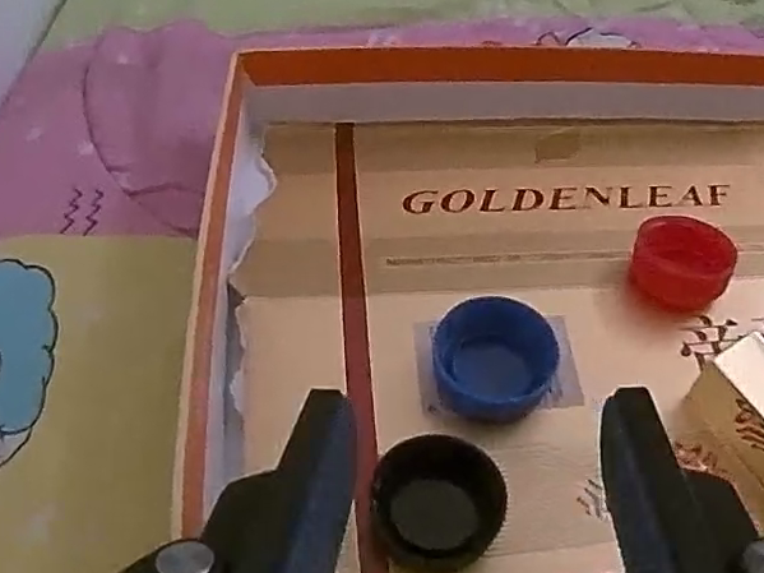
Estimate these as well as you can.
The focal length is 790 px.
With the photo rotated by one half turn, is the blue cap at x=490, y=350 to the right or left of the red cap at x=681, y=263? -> right
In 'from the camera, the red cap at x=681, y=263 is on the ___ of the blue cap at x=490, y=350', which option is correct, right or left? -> right
